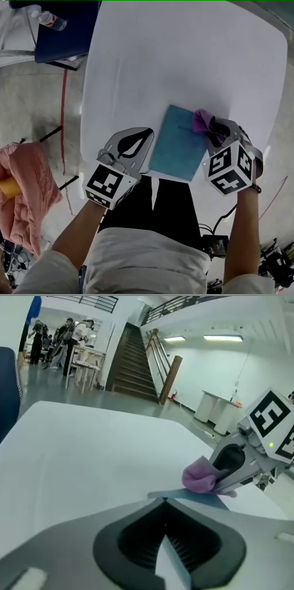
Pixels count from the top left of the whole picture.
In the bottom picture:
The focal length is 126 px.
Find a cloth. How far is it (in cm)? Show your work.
Location: (201, 475)
Edges: (193, 491), (208, 460)
Span in the image = √((208 − 193)² + (491 − 460)²) = 34 px
Physical span ≈ 6.0 cm
Depth = focal length × physical span / span in the image = 126 × 6.0 / 34 = 22.2 cm
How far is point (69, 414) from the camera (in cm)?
31.5
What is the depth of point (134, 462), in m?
0.256
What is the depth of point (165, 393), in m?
2.964
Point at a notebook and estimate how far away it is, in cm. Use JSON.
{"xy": [189, 496], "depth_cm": 21.8}
